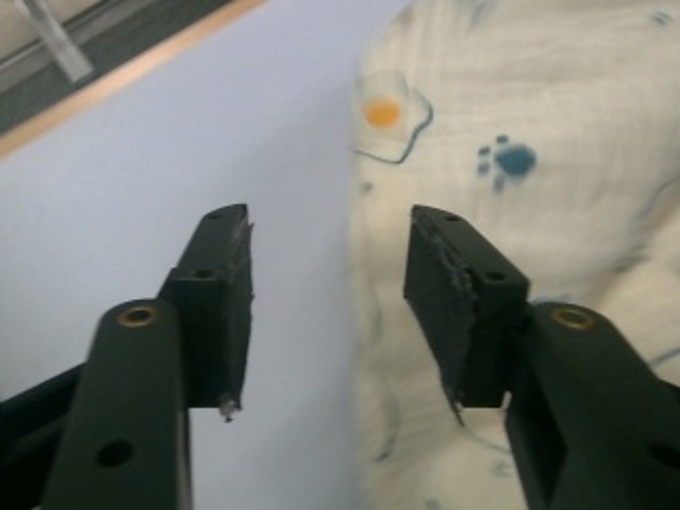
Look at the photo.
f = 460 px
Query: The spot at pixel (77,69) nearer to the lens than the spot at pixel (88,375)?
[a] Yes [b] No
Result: [b] No
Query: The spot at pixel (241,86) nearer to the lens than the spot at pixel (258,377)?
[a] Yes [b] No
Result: [b] No
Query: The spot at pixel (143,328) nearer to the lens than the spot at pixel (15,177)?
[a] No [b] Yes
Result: [b] Yes
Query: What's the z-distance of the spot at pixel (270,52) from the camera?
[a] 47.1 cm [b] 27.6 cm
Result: [b] 27.6 cm
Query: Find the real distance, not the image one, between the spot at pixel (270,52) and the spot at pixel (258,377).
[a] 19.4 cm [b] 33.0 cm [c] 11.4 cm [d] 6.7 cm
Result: [a] 19.4 cm
